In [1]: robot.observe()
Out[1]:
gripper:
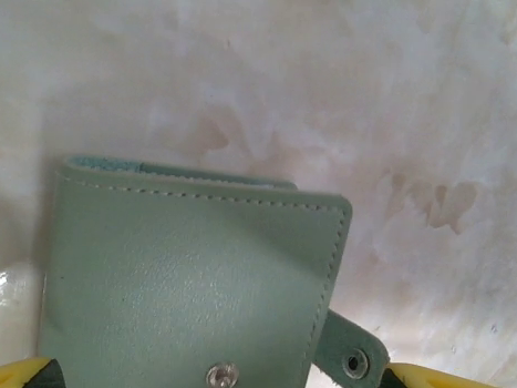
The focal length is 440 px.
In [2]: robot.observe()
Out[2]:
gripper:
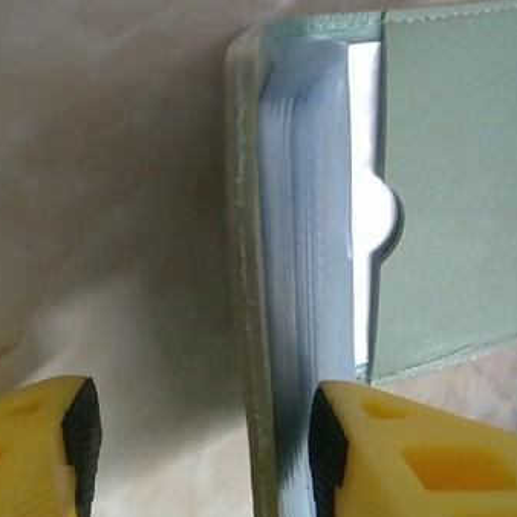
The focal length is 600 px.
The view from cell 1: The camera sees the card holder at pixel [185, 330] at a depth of 11.1 cm.
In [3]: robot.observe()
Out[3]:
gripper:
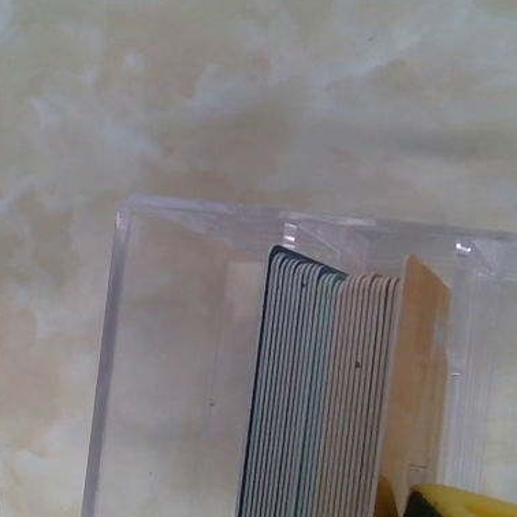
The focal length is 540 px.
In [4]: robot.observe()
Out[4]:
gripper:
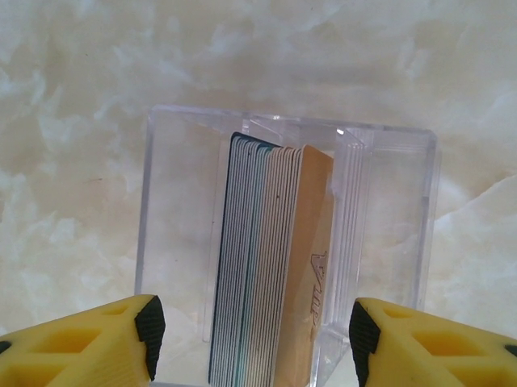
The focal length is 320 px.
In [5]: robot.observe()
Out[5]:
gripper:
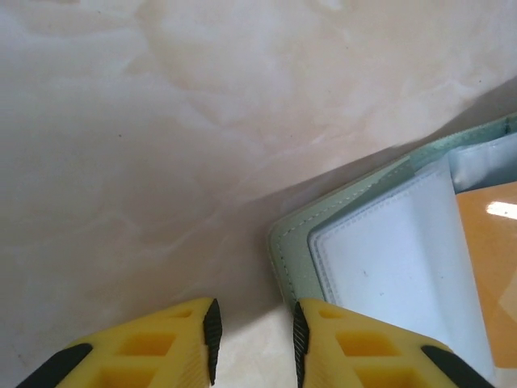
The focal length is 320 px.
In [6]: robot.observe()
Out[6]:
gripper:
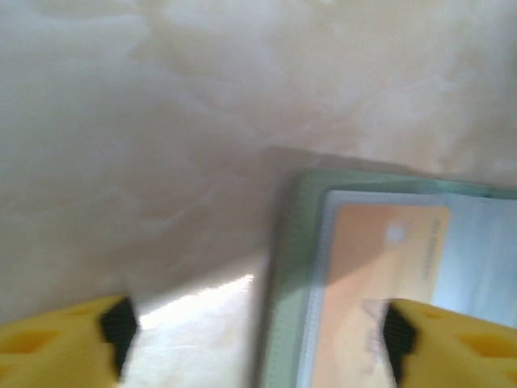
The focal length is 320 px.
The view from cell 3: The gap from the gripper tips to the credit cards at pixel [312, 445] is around 2.3 cm.
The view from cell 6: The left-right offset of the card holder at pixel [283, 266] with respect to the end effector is 0.9 cm right.
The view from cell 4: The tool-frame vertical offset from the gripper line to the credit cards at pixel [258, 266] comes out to 1.2 cm up.
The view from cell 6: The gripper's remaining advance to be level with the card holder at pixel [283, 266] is 2.0 cm.
